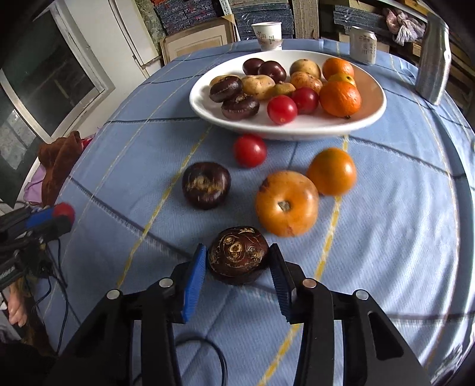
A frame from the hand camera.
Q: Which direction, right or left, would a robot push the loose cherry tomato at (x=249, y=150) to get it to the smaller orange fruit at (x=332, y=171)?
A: right
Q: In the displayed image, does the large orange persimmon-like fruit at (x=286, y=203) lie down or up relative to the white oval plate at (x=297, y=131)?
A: down
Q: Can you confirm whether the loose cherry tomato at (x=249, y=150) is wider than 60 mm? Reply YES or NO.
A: NO.
